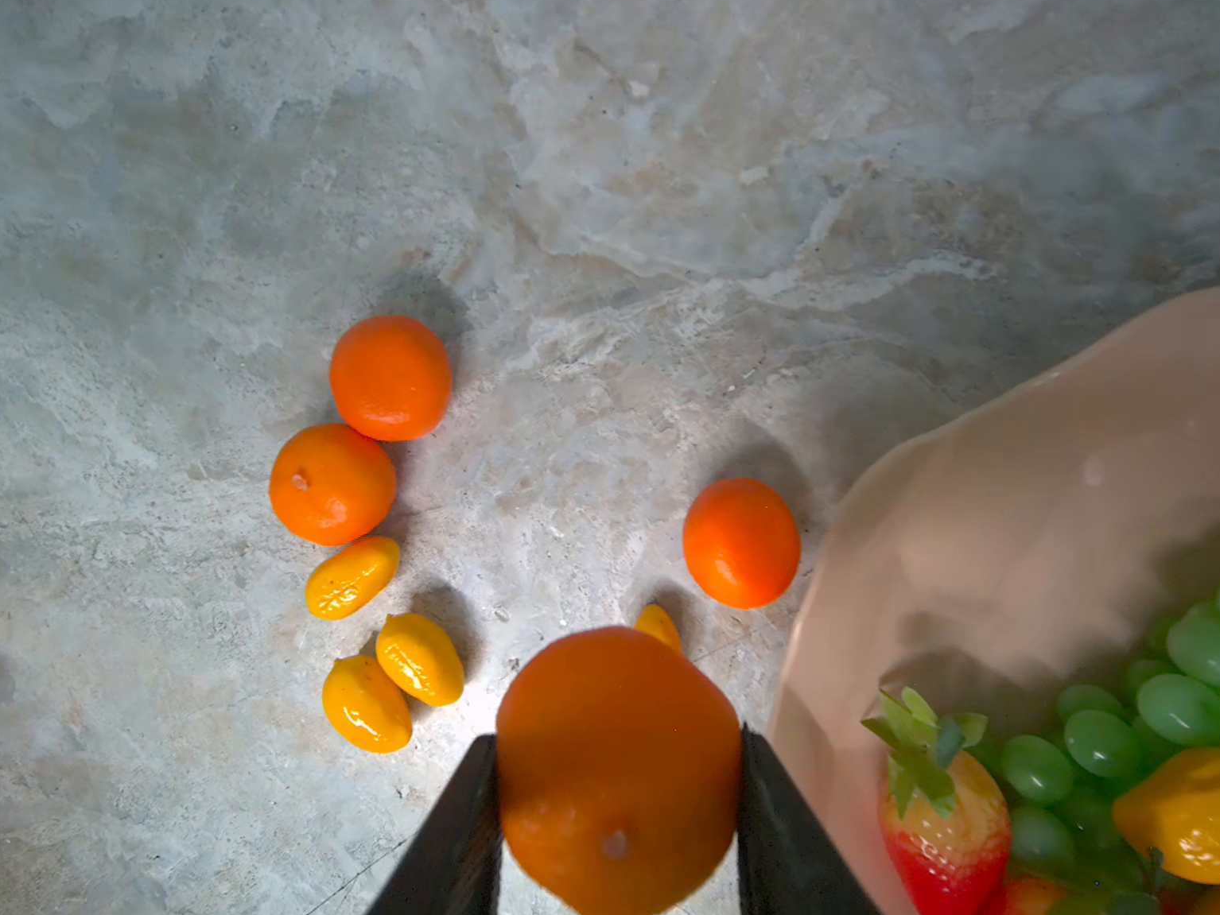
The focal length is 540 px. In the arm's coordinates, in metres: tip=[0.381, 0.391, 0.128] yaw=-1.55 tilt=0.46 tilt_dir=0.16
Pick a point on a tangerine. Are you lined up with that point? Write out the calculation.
Tangerine: at (618, 797)
Going straight down, the gripper lands at: (611, 764)
Offset right in the picture ~ 0.002 m
Offset up in the picture ~ 0.005 m (measured parallel to the ground, though from here the point appears below the landing spot)
Picture right, in the arm's axes = (cos(yaw), sin(yaw)) = (cos(-1.55), sin(-1.55)) = (0.021, -1.000)
Picture up, in the arm's axes = (-sin(yaw), cos(yaw)) = (1.000, 0.021)
Move = offset right * picture right + offset up * picture up = 0.002 * (0.021, -1.000) + 0.005 * (1.000, 0.021) = (0.005, -0.002) m
Goal = tip + move = (0.381, 0.391) + (0.005, -0.002) = (0.386, 0.389) m
Length of the move = sqrt(0.005**2 + (-0.002)**2) = 0.005 m
Lined up (within 0.02 m)? 0.005 < 0.02, so yes
